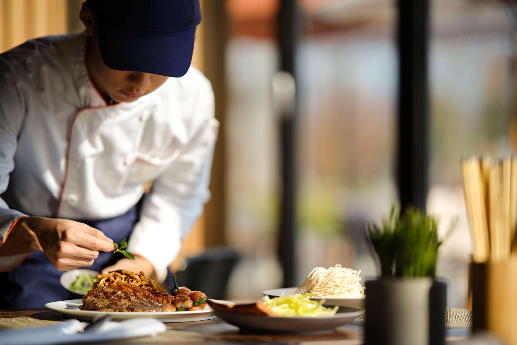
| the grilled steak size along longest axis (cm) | 14 |
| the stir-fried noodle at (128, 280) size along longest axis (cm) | 12 |
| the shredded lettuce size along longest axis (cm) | 11 |
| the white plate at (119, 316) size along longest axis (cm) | 29 |
